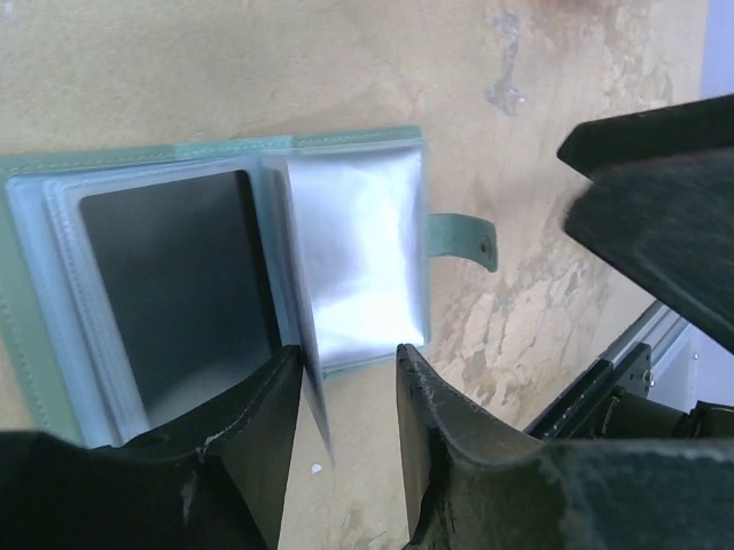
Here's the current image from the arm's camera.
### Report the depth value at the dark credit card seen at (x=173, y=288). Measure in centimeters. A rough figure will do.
14 cm.

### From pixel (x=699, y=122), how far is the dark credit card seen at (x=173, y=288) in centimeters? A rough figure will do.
17 cm.

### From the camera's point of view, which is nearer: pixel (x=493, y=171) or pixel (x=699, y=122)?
Pixel (x=699, y=122).

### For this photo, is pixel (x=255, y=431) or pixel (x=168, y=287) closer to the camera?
Pixel (x=255, y=431).

